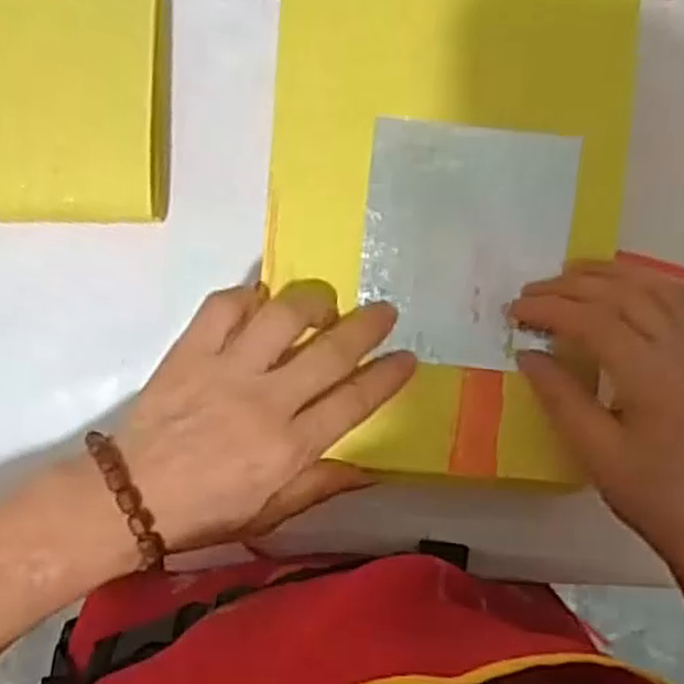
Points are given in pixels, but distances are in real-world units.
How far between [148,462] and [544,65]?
23.3 centimetres

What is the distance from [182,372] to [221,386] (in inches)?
0.76

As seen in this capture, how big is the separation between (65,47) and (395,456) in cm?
24.3

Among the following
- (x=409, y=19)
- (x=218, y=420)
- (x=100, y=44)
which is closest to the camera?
(x=218, y=420)

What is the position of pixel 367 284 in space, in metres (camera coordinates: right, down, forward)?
(0.012, -0.025, 0.383)

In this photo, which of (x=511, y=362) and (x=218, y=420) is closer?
(x=218, y=420)

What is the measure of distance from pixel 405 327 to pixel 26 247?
0.212 metres

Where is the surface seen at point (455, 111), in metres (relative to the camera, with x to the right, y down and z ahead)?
(0.049, -0.098, 0.378)

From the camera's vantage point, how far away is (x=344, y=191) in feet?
1.247

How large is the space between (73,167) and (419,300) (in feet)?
0.579

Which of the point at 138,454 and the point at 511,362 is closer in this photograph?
the point at 138,454

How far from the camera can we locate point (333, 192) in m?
0.380

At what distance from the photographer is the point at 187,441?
1.070 feet

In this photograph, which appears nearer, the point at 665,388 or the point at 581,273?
the point at 665,388

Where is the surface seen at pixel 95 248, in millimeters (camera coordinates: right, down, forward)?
(-133, -49, 470)

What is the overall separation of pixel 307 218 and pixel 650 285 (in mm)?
149

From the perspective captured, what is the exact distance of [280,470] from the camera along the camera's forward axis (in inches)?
12.96

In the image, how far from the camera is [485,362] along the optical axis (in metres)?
0.379

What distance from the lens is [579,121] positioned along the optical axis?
1.226ft

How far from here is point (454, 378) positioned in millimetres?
379

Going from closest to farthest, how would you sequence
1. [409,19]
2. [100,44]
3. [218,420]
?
[218,420] → [409,19] → [100,44]

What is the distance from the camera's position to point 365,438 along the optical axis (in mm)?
370

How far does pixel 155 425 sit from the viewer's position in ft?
1.090
